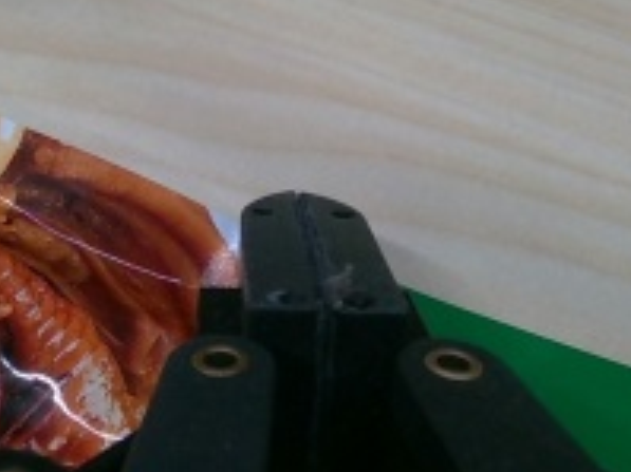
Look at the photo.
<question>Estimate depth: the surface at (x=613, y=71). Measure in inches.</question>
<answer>The surface at (x=613, y=71) sits about 5.7 inches away.</answer>
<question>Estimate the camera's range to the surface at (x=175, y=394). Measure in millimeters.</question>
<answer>It's roughly 65 millimeters from the lens.</answer>
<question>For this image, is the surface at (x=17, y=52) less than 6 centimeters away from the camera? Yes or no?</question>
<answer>no</answer>
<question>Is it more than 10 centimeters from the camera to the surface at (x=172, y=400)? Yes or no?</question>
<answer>no</answer>
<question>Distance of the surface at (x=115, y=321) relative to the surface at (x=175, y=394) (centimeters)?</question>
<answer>Best guess: 2.7 centimeters.</answer>
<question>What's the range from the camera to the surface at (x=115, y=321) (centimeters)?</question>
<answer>Looks like 8.8 centimeters.</answer>
